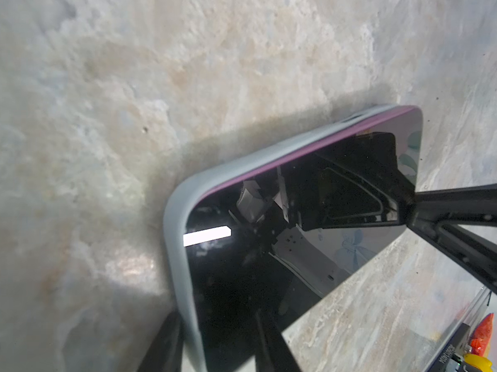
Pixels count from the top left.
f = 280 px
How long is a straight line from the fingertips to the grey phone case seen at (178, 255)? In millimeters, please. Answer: 30 millimeters
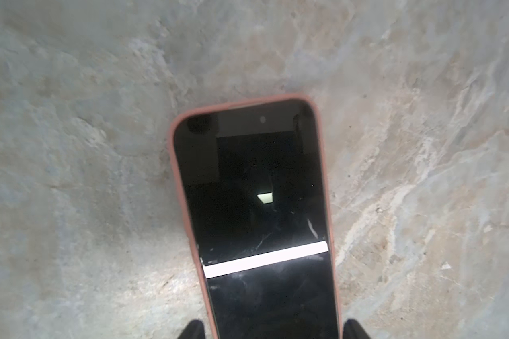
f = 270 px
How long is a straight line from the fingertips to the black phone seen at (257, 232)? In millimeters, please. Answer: 53 millimeters
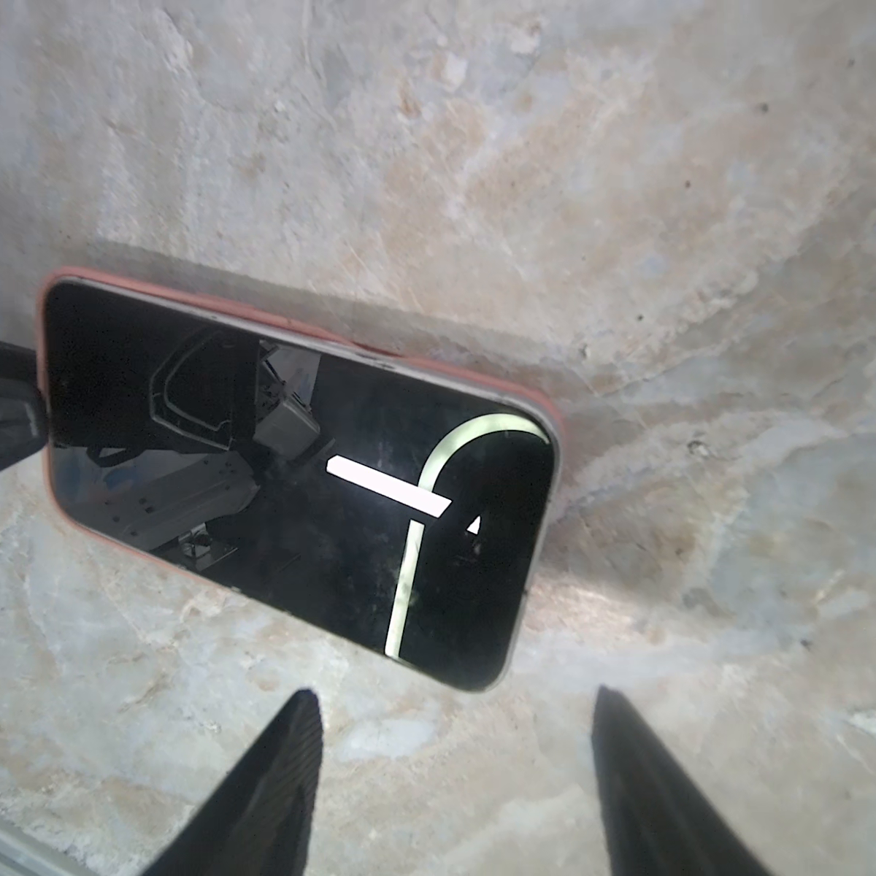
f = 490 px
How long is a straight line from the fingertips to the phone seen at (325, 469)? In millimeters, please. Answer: 63 millimeters
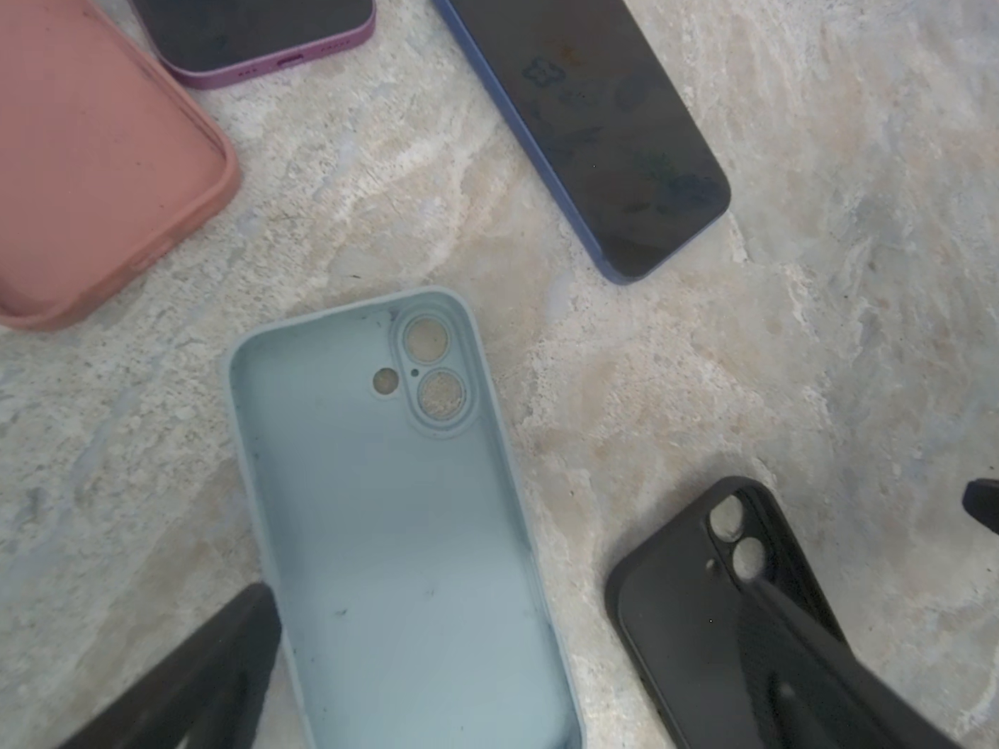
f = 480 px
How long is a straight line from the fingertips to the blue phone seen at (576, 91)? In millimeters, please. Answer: 169 millimeters
